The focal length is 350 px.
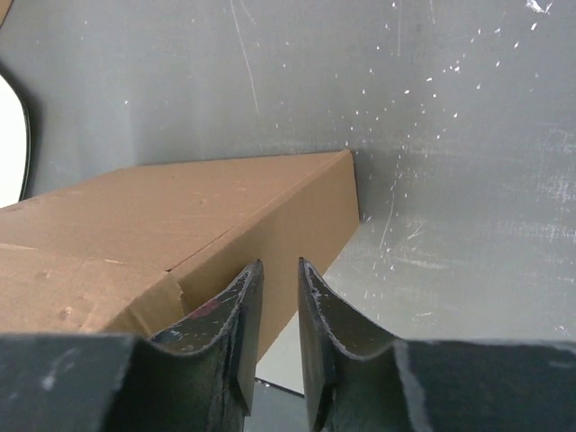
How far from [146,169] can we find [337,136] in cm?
18.7

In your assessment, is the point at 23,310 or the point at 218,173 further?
the point at 218,173

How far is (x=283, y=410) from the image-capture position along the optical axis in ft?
1.137

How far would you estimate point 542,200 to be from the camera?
21.7 cm

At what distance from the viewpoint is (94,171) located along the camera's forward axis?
43.6 cm

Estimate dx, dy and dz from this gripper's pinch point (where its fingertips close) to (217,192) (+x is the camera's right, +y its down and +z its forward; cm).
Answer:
(-3.9, -3.6, 6.6)

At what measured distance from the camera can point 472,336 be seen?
252 mm

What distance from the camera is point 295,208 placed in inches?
7.64

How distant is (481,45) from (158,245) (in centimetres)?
22.3

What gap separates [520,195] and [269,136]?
7.56 inches

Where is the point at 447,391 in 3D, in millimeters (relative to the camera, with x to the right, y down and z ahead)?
(14, 15, 30)

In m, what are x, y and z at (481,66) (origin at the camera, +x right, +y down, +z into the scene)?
(0.122, -0.096, 0.220)

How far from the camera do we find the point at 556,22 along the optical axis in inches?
7.83

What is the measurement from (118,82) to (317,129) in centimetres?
24.8

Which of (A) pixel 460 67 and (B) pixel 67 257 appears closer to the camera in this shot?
(B) pixel 67 257

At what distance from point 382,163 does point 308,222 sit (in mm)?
91

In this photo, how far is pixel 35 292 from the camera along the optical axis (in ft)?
0.410

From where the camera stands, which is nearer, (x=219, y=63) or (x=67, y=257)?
(x=67, y=257)

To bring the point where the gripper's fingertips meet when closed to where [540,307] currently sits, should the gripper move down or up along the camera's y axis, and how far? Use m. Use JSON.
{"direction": "down", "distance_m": 0.038}

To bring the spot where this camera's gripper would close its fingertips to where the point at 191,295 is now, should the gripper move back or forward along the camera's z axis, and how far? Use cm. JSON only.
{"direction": "back", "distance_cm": 2.2}

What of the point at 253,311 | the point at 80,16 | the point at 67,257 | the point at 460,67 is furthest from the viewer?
the point at 80,16

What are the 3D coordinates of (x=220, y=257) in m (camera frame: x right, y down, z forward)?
(-0.027, 0.016, 0.141)

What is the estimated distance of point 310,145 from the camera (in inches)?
11.33

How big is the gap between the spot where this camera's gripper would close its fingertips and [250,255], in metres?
0.017

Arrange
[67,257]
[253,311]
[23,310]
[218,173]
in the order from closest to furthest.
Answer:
[253,311]
[23,310]
[67,257]
[218,173]

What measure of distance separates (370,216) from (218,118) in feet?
0.549

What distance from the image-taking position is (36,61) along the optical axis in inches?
17.90
